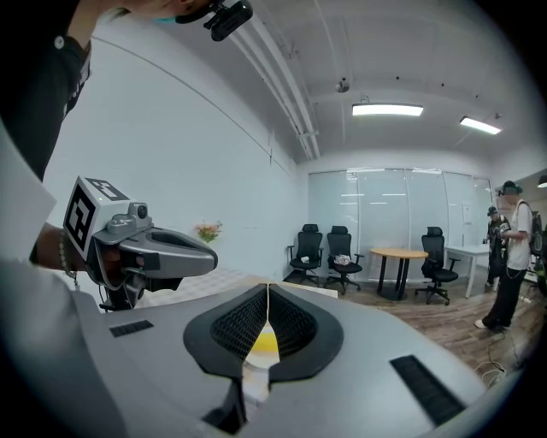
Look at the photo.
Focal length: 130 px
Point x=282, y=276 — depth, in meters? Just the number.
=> 2.226
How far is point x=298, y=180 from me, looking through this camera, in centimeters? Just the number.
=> 283.9
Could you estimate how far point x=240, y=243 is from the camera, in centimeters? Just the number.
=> 126.2
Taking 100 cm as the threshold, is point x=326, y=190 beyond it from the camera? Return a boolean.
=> True
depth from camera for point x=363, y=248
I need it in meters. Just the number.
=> 2.277
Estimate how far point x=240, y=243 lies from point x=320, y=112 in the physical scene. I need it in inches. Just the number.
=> 116.6
